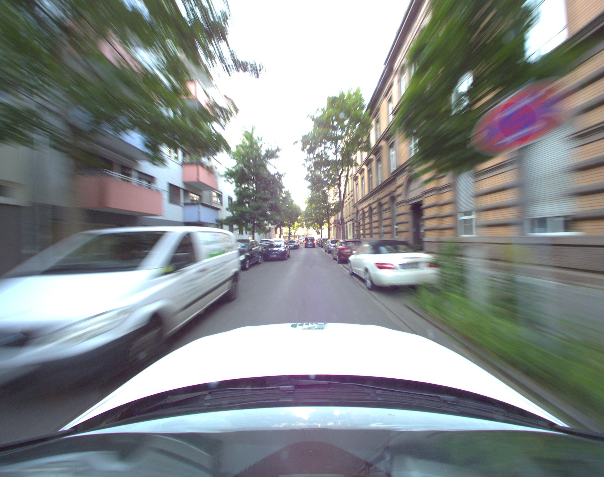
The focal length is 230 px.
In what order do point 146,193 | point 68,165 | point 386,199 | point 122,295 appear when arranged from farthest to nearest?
1. point 386,199
2. point 146,193
3. point 68,165
4. point 122,295

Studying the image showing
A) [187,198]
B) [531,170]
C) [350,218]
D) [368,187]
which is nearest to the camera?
[531,170]

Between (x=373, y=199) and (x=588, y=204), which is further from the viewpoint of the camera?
(x=373, y=199)

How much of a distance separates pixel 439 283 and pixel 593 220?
421 cm

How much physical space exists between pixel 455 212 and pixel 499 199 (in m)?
2.62

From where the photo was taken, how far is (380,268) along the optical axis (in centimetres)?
590

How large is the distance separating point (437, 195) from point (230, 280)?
34.5ft

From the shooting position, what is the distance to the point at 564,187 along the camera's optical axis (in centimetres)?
606

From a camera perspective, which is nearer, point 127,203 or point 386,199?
point 127,203

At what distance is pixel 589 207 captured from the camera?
17.2 ft

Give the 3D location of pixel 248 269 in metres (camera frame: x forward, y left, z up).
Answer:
(12.15, 3.08, -1.74)

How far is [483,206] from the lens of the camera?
8.33 metres

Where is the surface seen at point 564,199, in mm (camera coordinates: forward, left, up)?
(6067, -6924, 992)

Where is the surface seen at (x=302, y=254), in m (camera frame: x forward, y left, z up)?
(23.23, 0.39, -1.73)

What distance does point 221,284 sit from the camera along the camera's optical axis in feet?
16.3

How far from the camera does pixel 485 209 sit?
8.29m

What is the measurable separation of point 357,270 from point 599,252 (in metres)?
5.67

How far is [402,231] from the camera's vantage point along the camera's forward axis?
50.0 feet

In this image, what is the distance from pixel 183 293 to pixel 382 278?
453 centimetres

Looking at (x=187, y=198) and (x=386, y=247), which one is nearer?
(x=386, y=247)

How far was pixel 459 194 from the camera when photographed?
10236 mm

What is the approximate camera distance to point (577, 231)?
5483 millimetres

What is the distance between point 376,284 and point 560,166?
5826mm
